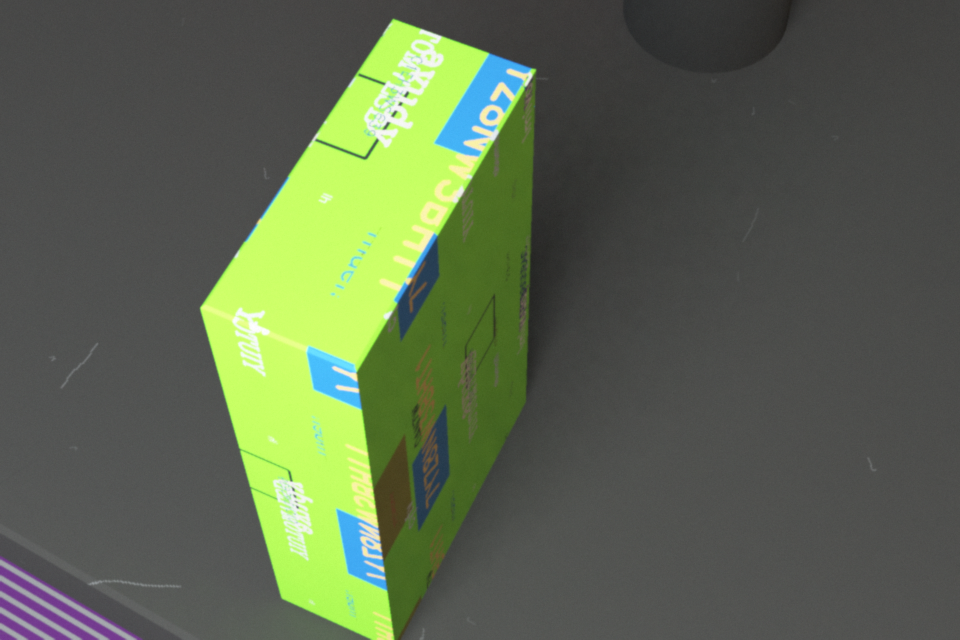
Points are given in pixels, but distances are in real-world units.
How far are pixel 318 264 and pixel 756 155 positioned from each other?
0.254 metres

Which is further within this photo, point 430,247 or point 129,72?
point 129,72

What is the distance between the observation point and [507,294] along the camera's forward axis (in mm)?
442

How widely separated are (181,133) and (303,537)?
195 mm

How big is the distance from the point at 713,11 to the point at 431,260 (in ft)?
0.777

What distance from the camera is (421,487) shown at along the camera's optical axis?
433 millimetres

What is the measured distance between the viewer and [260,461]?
1.332 ft

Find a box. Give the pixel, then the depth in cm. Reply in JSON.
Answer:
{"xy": [384, 326], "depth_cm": 34.9}

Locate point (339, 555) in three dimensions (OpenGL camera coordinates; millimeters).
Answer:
(-37, -61, -434)

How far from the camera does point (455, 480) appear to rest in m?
0.467

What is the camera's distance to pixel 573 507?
1.641 ft

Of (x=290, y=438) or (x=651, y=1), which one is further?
(x=651, y=1)

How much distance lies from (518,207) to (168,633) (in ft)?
0.557

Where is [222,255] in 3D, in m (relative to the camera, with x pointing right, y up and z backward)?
(-0.085, 0.021, -0.550)

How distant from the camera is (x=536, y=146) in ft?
1.880

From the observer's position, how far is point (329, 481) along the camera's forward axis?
397mm

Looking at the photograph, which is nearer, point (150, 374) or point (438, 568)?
point (438, 568)

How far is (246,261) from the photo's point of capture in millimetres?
357
